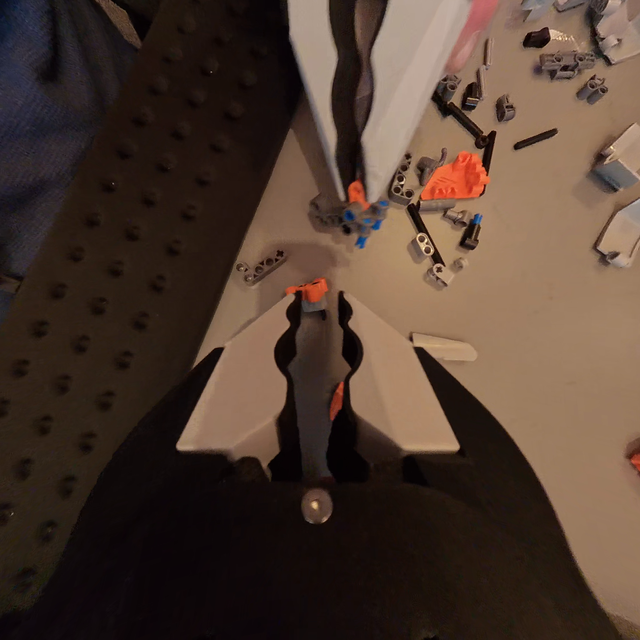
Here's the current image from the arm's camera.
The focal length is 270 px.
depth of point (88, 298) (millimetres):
143
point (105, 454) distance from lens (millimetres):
135
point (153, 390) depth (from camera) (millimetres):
143
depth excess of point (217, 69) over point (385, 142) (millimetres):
56
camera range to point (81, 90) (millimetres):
162
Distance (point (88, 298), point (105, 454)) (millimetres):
81
